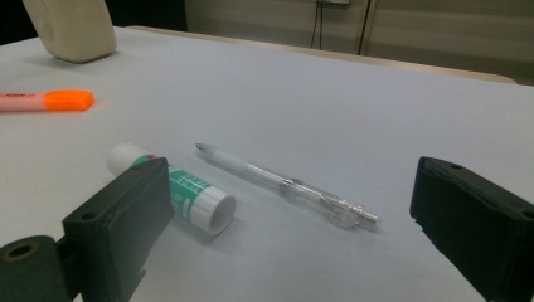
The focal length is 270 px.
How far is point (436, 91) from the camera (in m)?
0.322
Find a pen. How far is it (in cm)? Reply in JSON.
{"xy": [344, 212], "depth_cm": 16.8}
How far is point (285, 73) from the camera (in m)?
0.365
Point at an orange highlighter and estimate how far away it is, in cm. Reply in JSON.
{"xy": [71, 100], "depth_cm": 27.9}
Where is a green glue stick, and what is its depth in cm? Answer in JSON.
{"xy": [200, 203], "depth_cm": 15.0}
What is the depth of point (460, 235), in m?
0.074
